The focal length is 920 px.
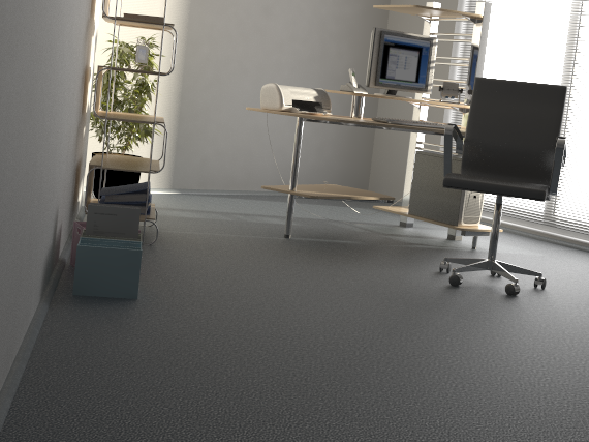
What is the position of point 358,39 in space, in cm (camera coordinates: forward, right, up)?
(765, 54, 152)

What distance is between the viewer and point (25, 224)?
8.43ft

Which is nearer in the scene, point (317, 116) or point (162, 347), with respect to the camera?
point (162, 347)

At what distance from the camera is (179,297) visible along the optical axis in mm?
3689

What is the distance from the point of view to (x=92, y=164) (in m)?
4.65

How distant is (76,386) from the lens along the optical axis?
2562 millimetres

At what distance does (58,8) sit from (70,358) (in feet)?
3.59

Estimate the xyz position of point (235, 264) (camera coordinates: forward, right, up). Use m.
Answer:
(4.47, -0.29, -0.21)

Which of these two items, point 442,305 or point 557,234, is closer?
point 442,305

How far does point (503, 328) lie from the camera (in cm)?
377

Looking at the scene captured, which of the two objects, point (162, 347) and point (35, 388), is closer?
point (35, 388)

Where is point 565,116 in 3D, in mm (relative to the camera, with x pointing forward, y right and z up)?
(6548, 1956, 752)

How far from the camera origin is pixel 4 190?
208 centimetres

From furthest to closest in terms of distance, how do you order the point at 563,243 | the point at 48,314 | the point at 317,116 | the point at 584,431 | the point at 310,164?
the point at 310,164 > the point at 563,243 > the point at 317,116 > the point at 48,314 > the point at 584,431

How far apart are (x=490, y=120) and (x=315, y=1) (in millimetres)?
2922

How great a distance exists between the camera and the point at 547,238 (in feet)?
21.2

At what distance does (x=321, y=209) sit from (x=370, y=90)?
1488 millimetres

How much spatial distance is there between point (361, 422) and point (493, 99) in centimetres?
275

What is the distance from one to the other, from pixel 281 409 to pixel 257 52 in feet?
16.0

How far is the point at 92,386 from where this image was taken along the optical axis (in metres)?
2.57

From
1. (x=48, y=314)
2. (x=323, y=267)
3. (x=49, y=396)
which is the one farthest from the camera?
(x=323, y=267)

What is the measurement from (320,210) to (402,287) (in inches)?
97.5

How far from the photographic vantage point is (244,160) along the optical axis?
23.6 ft
